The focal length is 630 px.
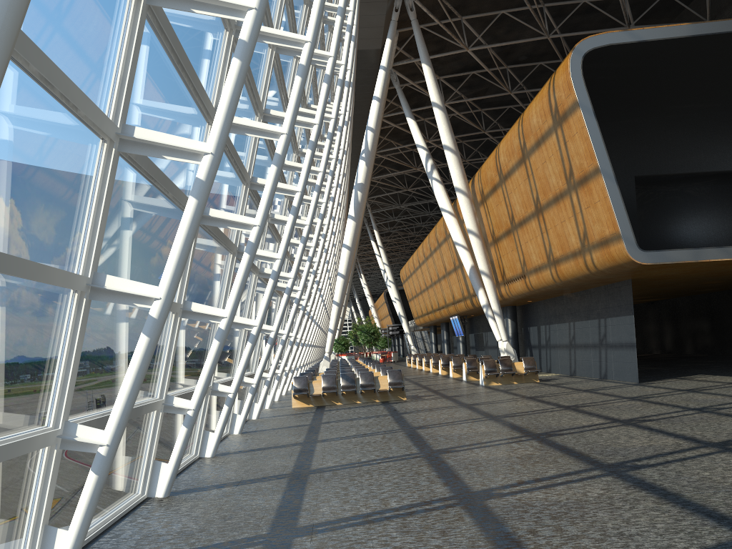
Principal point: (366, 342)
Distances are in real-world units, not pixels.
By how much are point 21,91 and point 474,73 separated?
37.1m

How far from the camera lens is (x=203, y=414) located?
999 centimetres

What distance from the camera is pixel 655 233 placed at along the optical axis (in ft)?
75.1

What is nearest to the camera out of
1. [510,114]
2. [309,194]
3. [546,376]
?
[309,194]

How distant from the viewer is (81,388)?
502 centimetres

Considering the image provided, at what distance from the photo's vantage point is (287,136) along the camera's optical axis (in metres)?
7.35

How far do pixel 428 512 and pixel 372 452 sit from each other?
143 inches

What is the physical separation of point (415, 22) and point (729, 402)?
17.8m

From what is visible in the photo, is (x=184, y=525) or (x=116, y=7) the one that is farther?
(x=184, y=525)

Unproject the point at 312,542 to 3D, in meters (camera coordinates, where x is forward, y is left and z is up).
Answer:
(5.16, 0.44, -1.64)

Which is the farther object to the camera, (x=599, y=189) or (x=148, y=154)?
(x=599, y=189)

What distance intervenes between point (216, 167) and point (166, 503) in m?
3.96

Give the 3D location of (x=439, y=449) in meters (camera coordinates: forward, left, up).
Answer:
(9.27, -1.08, -1.56)

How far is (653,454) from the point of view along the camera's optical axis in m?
7.80

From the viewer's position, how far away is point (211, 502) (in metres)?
6.85

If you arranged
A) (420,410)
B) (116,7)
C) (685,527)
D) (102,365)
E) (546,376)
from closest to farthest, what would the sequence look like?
(116,7), (685,527), (102,365), (420,410), (546,376)

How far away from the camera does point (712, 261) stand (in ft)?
48.3

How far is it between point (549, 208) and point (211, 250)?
40.6 feet

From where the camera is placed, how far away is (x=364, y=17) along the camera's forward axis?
23894 millimetres

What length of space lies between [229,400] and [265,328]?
3.03 m

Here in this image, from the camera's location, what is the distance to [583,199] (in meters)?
15.8

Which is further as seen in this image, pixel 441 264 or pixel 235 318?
pixel 441 264

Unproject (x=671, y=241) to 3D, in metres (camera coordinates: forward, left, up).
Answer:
(22.90, -11.11, 3.69)
